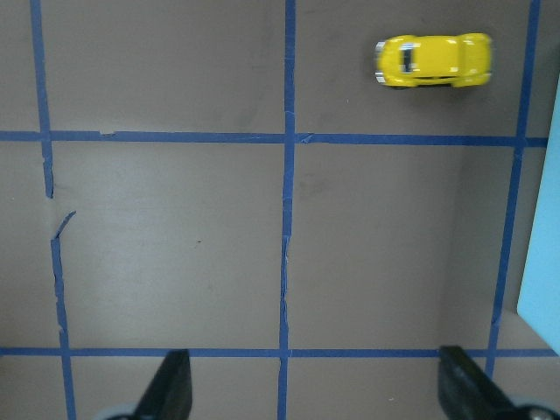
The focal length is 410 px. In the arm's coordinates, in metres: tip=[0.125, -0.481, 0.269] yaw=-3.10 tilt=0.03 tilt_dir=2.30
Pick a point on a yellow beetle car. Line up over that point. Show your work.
Yellow beetle car: pixel (411, 61)
Where the gripper would land: (289, 230)
Gap right in the picture ≈ 0.115 m
Gap up in the picture ≈ 0.161 m
Picture right, in the arm's axes = (cos(yaw), sin(yaw)) = (cos(-3.10), sin(-3.10)) = (-0.999, -0.042)
Picture up, in the arm's axes = (-sin(yaw), cos(yaw)) = (0.042, -0.999)
Move = gap right × picture right + gap up × picture up = 0.115 × (-0.999, -0.042) + 0.161 × (0.042, -0.999) = (-0.108, -0.166) m
Target = tip + move = (0.125, -0.481) + (-0.108, -0.166) = (0.017, -0.647) m
Distance to move = √((-0.108)² + (-0.166)²) = 0.198 m
Lined up to begin with (within 0.02 m)? 0.198 ≥ 0.02, so no
